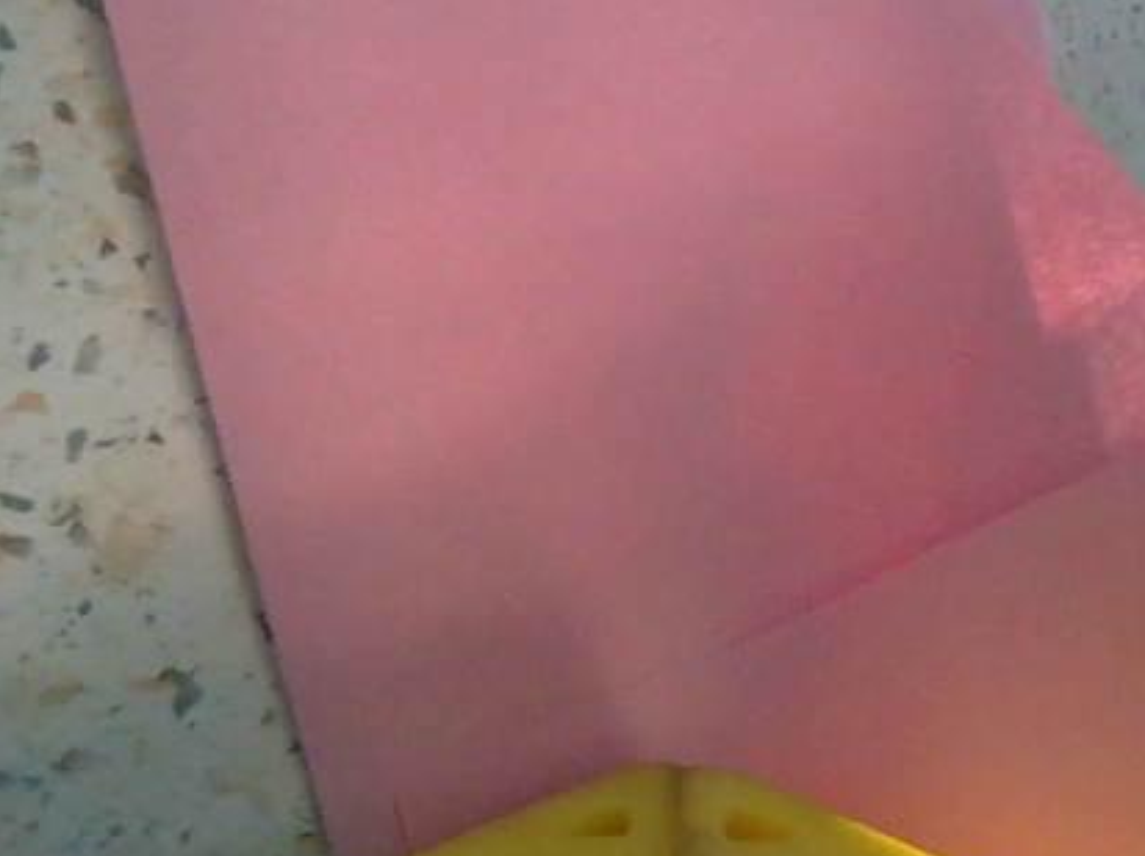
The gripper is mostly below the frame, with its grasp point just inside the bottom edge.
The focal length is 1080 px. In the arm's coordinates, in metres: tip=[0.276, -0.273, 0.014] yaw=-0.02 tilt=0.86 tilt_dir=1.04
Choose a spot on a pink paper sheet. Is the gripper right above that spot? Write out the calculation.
Pink paper sheet: pixel (711, 375)
Spot straight below the gripper: (653, 828)
Gap right in the image ≈ 0.005 m
Gap up in the image ≈ 0.043 m
Image right, in the arm's axes = (cos(yaw), sin(yaw)) = (cos(-0.02), sin(-0.02)) = (1.000, -0.020)
Image up, in the arm's axes = (-sin(yaw), cos(yaw)) = (0.020, 1.000)
Move = gap right · image right + gap up · image up = 0.005 · (1.000, -0.020) + 0.043 · (0.020, 1.000) = (0.006, 0.043) m
Goal = tip + move = (0.276, -0.273) + (0.006, 0.043) = (0.282, -0.230) m
Distance to move = √(0.006² + 0.043²) = 0.043 m
Lined up (within 0.02 m)? 0.043 ≥ 0.02, so no
